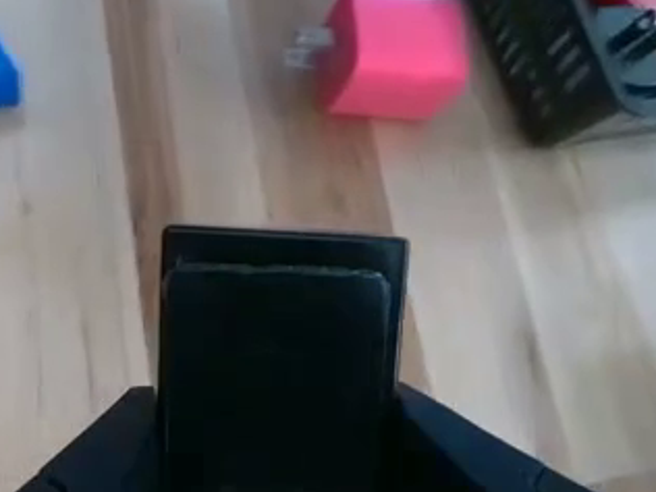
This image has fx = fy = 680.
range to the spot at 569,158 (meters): 0.275
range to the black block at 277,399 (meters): 0.092
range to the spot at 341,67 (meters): 0.224
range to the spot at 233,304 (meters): 0.091
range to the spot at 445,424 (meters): 0.090
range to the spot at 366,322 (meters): 0.093
